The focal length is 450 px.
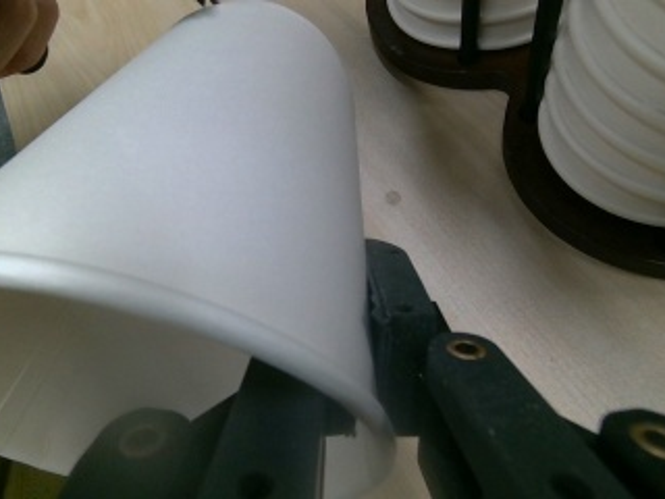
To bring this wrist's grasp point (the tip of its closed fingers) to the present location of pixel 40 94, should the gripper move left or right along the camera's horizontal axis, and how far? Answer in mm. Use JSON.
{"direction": "left", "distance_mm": 181}

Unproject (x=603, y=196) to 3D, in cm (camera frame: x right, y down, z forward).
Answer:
(8.4, -1.6, 14.3)

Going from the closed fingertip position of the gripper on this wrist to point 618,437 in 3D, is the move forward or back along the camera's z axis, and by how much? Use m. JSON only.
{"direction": "back", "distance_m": 0.057}

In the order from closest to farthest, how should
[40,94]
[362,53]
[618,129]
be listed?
[618,129]
[362,53]
[40,94]

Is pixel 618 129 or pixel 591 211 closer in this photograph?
pixel 618 129

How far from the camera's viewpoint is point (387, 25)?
0.684 feet

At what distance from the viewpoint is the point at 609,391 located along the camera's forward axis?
14.4 cm

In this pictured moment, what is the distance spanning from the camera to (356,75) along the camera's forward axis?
0.704 ft

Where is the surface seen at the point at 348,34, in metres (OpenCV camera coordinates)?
(0.008, -0.108, 0.227)

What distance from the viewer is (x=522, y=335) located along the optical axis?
0.155 meters

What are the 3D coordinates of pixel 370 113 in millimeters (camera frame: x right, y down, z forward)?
(17, -61, 205)

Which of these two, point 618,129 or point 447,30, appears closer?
point 618,129

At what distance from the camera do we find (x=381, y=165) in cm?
19.3

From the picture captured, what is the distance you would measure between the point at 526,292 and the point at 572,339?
2.1 centimetres

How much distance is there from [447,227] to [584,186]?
48 mm

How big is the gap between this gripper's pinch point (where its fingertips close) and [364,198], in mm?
81

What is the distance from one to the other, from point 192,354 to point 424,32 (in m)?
0.158

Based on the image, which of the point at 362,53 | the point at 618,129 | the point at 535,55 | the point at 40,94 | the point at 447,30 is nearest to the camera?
the point at 618,129

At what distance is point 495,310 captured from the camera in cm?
16.1

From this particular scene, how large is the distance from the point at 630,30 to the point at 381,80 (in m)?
0.119

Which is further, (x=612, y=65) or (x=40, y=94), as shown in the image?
(x=40, y=94)

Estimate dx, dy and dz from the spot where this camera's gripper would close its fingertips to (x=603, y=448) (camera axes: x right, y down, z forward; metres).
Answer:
(0.029, 0.018, -0.057)

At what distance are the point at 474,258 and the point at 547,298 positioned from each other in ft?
0.090

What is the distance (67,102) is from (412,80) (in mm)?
199

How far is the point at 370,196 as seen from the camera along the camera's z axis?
0.188 m

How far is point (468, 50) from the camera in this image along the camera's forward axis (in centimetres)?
18.4

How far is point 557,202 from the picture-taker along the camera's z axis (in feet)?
0.524
